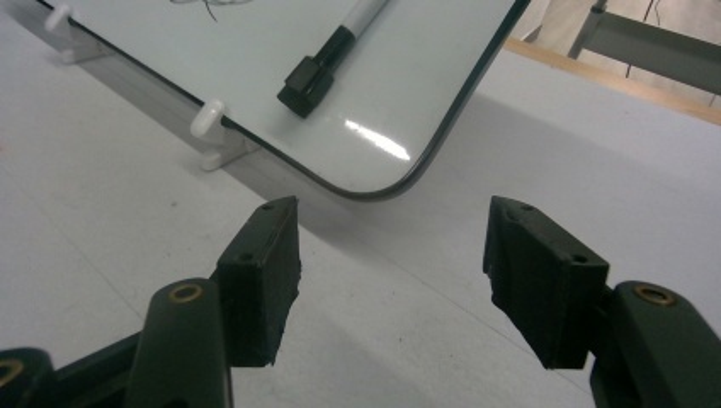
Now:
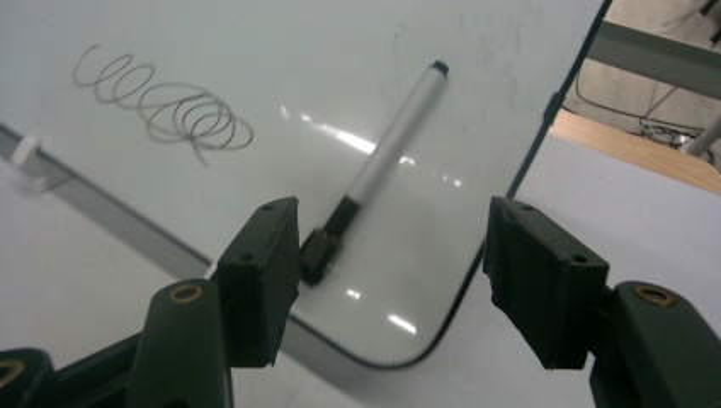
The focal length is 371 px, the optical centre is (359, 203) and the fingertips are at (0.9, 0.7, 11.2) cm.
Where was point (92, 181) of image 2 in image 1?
[113, 43]
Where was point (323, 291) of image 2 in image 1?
[310, 125]
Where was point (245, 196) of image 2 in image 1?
[251, 47]
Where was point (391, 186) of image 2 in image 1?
[383, 30]
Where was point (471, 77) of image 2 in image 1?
out of view
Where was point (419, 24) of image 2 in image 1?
out of view
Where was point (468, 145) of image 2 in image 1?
out of view
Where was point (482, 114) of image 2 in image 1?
out of view
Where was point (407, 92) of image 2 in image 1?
out of view
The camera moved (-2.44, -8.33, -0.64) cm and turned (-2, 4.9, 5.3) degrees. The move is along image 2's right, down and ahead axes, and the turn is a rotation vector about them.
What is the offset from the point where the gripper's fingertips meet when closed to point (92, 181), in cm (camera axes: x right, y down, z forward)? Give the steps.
Same point in image 1: (113, 43)
Lens distortion: small
Without the rotation = (113, 43) rotated by (2, -4.9, -5.3) degrees = (44, 43)
Disparity in y = 43 − 181 = -138 px
Pixels from centre = 43 − 203 = -160 px
Depth = (focal length × move down − pixels from centre × move ahead) / disparity = (371 × (-8.33) − (-160) × (-0.64)) / (-138) = (-3090.43 − 102.4) / (-138) = -3192.83 / (-138) = 23.1 cm
Right of the camera ≈ -16.8 cm
Down from the camera ≈ -1.4 cm
Offset = (right, down, depth) − fingertips = (-16.8, -1.4, 23.1) − (0.9, 0.7, 11.2) = (-17.7, -2.1, 11.9) cm
Would closing now pinch that exact spot? no
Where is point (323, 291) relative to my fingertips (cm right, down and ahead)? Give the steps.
Same point in image 1: (310, 125)
Lens distortion: small
Without the rotation = (310, 125) rotated by (2, -4.9, -5.3) degrees = (269, 116)
Disparity in y = 116 − 291 = -175 px
Pixels from centre = 116 − 203 = -87 px
Depth = (focal length × move down − pixels from centre × move ahead) / disparity = (371 × (-8.33) − (-87) × (-0.64)) / (-175) = (-3090.43 − 55.68) / (-175) = -3146.11 / (-175) = 18.0 cm
Right of the camera = (x − centre x) × depth / focal length = (323 − 359) × 18.0 / 371 = -1.7 cm
Down from the camera = (y − centre y) × depth / focal length = (291 − 203) × 18.0 / 371 = 4.3 cm
Offset = (right, down, depth) − fingertips = (-1.7, 4.3, 18.0) − (0.9, 0.7, 11.2) = (-2.6, 3.6, 6.8) cm
Would closing now pinch that exact spot? no
